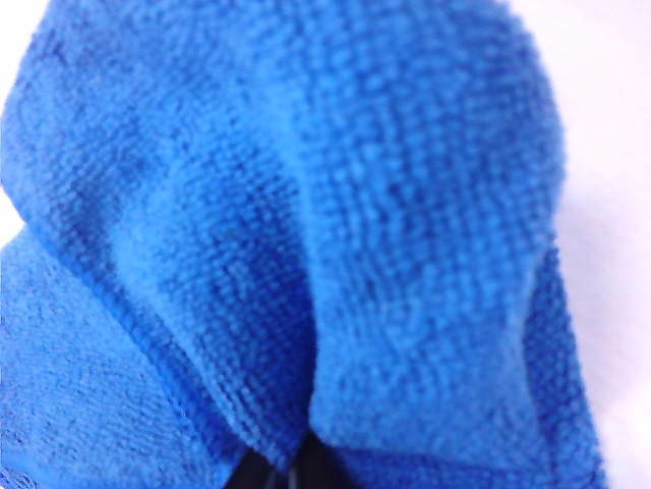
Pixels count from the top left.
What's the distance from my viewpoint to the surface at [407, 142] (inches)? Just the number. 2.4
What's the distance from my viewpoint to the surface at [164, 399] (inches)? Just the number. 3.8
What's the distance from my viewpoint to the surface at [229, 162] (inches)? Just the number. 3.1
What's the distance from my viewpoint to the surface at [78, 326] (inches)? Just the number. 4.3
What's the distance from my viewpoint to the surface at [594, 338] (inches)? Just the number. 3.2
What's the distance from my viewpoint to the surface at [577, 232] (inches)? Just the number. 3.2
